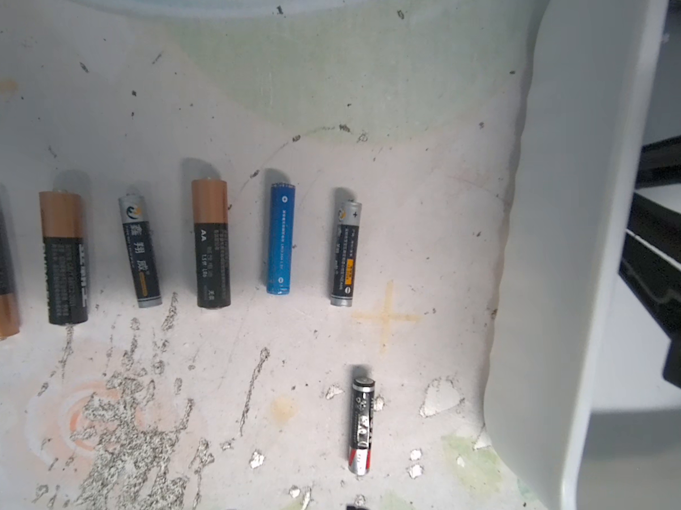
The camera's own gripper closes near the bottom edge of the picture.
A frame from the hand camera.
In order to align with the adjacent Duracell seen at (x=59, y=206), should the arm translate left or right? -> left
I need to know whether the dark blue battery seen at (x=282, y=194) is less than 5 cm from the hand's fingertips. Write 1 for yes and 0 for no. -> 0
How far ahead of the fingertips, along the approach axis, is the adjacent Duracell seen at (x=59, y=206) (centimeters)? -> 8.0
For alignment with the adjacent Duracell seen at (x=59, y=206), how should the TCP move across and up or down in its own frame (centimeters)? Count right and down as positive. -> (-9.0, -5.0)
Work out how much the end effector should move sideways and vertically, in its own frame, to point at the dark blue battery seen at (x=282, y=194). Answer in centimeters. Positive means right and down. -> (-0.6, -5.1)
